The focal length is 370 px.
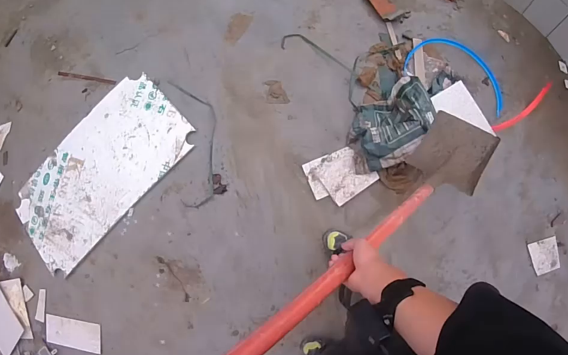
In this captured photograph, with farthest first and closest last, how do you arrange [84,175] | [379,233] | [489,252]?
[84,175], [489,252], [379,233]

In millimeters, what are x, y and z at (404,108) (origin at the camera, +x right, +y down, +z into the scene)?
(459, -268, 1335)

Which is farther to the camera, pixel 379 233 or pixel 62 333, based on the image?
pixel 62 333

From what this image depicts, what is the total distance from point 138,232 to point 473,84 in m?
1.548

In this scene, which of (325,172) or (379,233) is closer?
(379,233)

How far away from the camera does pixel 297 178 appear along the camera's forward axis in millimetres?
1382

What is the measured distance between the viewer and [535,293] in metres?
1.231

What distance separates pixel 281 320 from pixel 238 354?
3.12 inches

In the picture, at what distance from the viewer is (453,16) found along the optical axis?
61.03 inches

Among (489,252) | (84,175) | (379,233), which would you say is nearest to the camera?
(379,233)

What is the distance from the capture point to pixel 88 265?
1353mm

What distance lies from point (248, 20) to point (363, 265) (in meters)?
1.351

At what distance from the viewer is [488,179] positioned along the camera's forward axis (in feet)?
4.501

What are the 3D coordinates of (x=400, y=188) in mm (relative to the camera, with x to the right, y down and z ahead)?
(444, 40, 1353)

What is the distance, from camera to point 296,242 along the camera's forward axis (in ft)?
4.371

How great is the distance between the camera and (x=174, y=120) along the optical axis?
1435 mm

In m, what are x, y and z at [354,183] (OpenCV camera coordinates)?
(0.262, 0.021, 1.349)

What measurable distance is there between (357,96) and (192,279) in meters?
0.965

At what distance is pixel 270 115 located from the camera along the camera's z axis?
1.448 m

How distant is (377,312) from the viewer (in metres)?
0.447

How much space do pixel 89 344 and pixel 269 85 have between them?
1326mm

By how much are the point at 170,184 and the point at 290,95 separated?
0.596 m

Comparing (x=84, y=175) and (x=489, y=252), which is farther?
(x=84, y=175)
